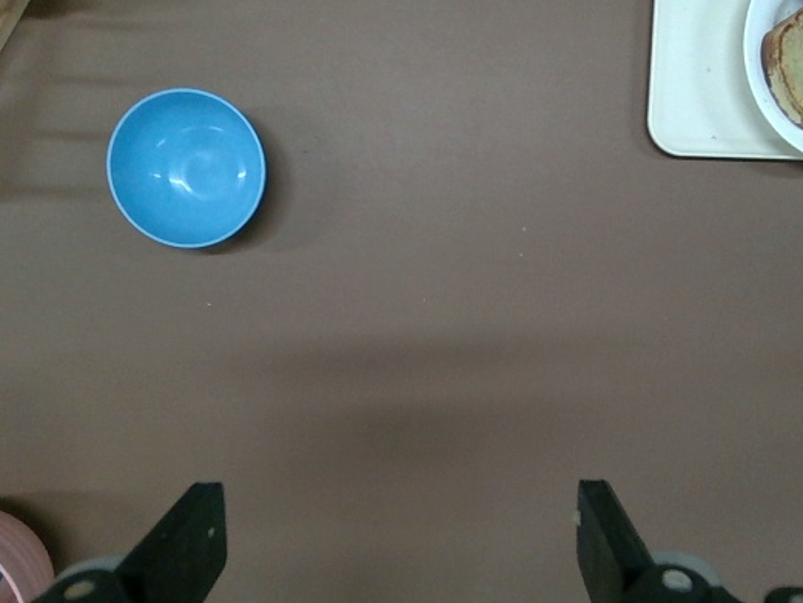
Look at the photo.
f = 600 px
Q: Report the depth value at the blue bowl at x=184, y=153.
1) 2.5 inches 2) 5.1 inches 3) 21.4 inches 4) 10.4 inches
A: 3
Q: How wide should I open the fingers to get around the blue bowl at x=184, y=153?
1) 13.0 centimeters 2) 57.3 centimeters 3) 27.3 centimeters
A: 1
